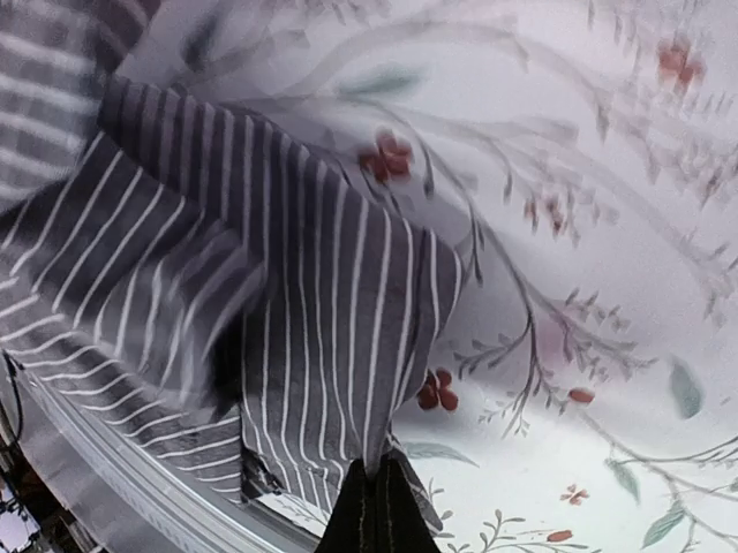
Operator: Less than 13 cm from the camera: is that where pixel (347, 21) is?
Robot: yes
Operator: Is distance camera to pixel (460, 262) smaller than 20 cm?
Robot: yes
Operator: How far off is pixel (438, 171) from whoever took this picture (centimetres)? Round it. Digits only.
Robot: 11
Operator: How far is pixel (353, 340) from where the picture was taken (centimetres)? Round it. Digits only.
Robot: 11
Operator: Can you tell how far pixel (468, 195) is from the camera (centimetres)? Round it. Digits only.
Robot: 10
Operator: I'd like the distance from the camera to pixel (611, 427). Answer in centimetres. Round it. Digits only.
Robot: 10
